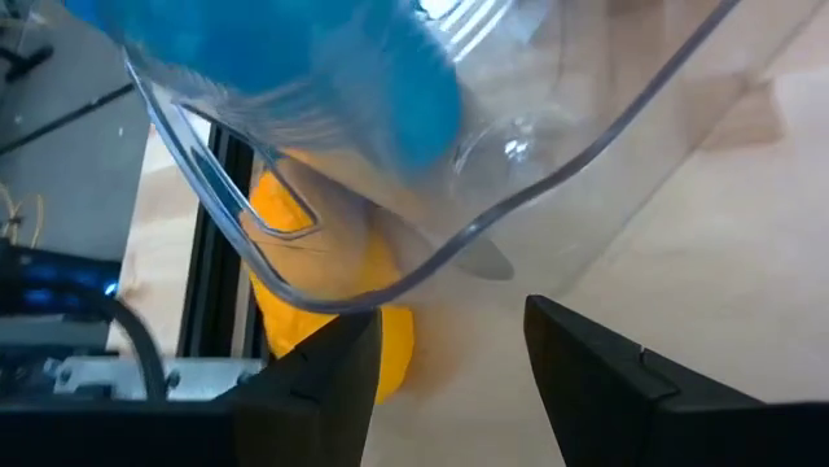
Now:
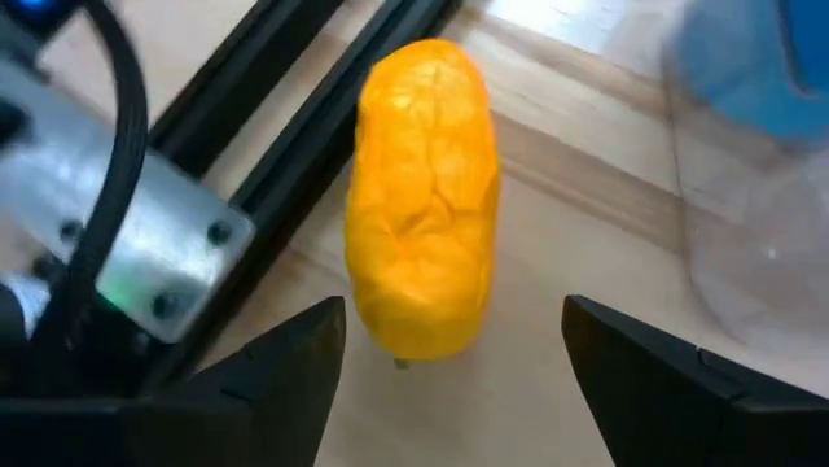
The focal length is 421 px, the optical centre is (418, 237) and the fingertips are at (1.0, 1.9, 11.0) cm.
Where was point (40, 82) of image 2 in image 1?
[114, 358]
